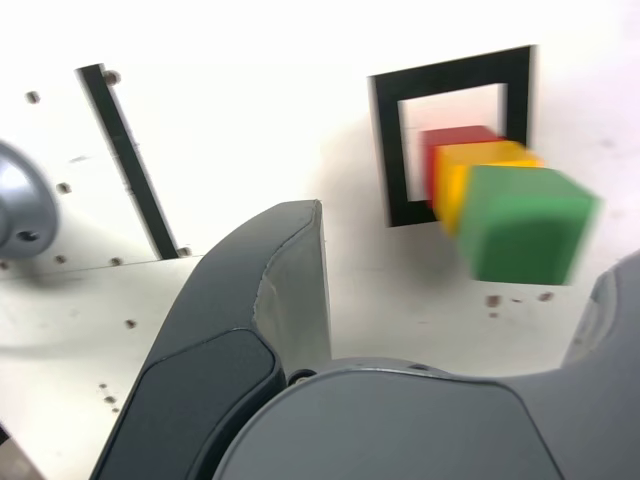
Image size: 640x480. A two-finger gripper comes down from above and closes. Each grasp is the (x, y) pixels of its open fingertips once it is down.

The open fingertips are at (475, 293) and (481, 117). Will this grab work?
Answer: Yes

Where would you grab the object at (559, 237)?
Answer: [[469, 280], [577, 143]]

